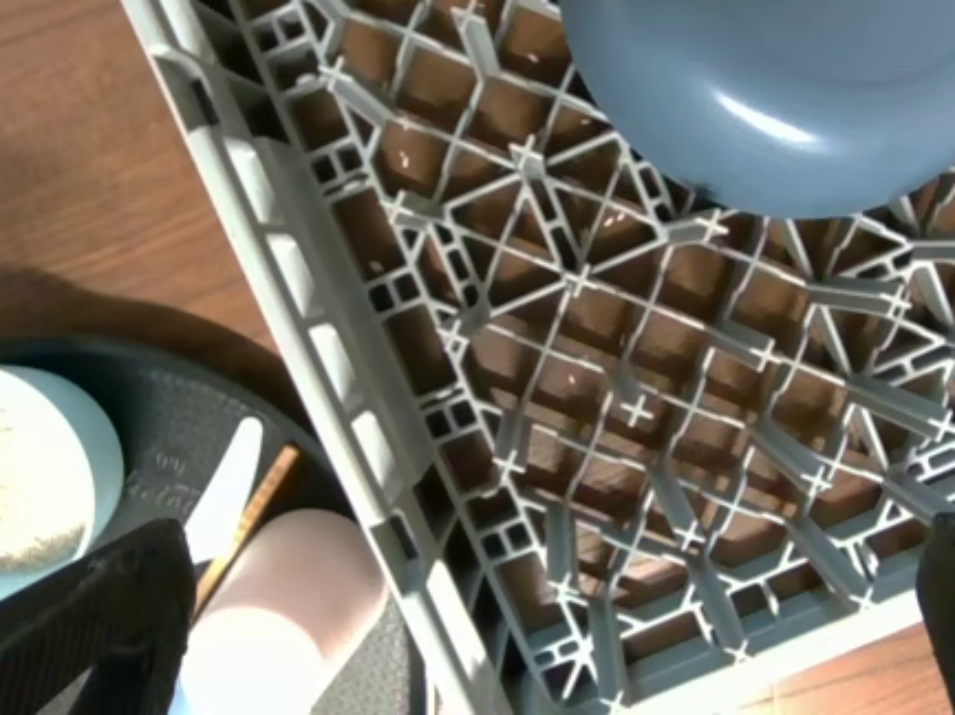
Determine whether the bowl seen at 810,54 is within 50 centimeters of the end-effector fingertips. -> yes
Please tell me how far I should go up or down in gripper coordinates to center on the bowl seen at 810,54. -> 5.1 centimeters up
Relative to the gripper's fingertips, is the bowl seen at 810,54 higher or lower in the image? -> higher
